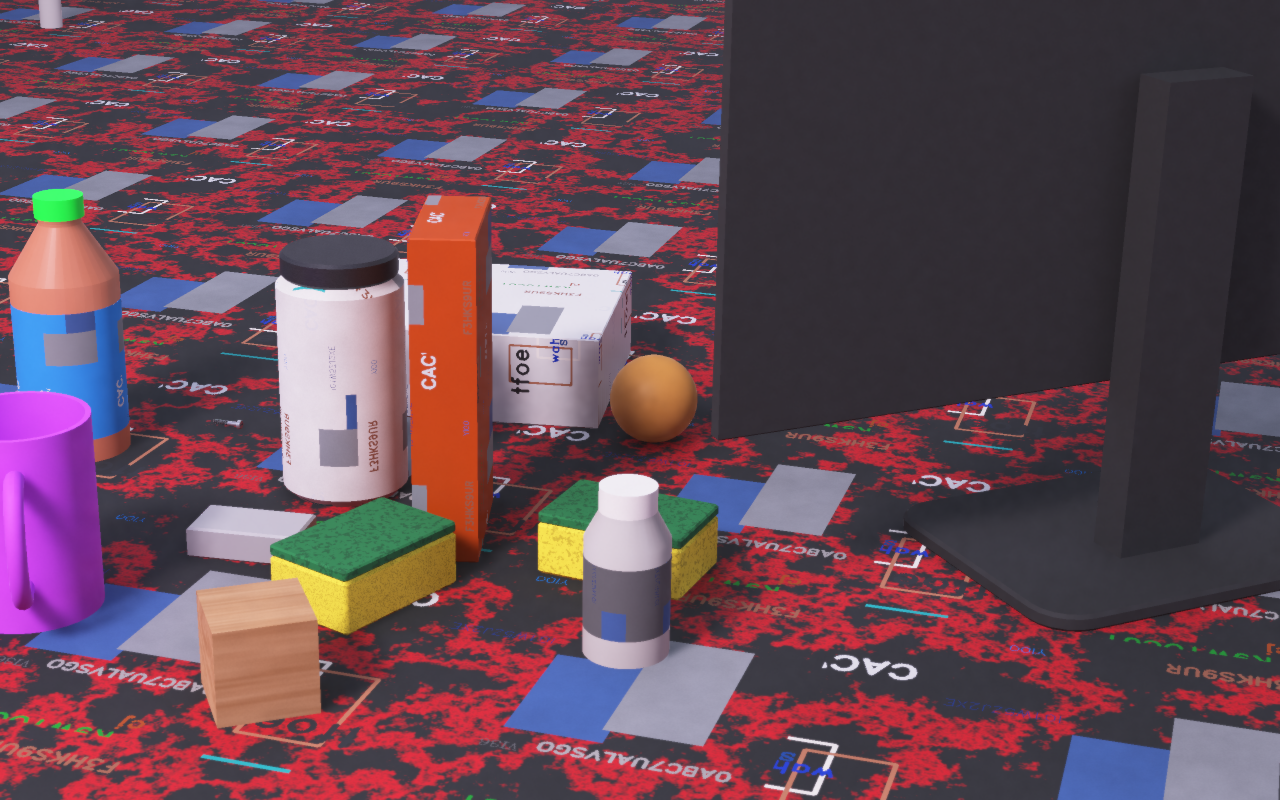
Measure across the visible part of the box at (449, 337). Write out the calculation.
Actual size: about 18.2 cm
Edge pixels: (449, 196), (451, 519)
Size in pixels = sqrt((451 - 449)^2 + (519 - 196)^2) = 323 px
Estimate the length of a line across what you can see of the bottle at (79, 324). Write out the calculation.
Actual size: about 6.6 cm
Edge pixels: (13, 330), (122, 321)
Size in pixels = sqrt((122 - 13)^2 + (330 - 321)^2) = 109 px
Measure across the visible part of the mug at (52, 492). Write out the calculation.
Actual size: about 12.7 cm
Edge pixels: (52, 392), (52, 629)
Size in pixels = 629 - 392 = 237 px
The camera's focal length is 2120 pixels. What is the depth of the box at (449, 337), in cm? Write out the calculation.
Depth = focal length * actual size / size in pixels = 2120 * 18.2 / 323 = 119.5 cm
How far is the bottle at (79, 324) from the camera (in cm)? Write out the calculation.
Depth = focal length * actual size / size in pixels = 2120 * 6.6 / 109 = 128.4 cm
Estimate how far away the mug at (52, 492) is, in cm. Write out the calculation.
Depth = focal length * actual size / size in pixels = 2120 * 12.7 / 237 = 113.6 cm
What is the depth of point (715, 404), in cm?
107.7
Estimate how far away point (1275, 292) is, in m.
1.211
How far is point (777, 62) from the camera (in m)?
1.024
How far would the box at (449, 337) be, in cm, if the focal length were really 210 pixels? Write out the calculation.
Depth = focal length * actual size / size in pixels = 210 * 18.2 / 323 = 11.8 cm
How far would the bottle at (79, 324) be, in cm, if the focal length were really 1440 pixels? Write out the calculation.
Depth = focal length * actual size / size in pixels = 1440 * 6.6 / 109 = 87.2 cm
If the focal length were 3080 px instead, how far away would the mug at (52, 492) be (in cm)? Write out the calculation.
Depth = focal length * actual size / size in pixels = 3080 * 12.7 / 237 = 165.0 cm
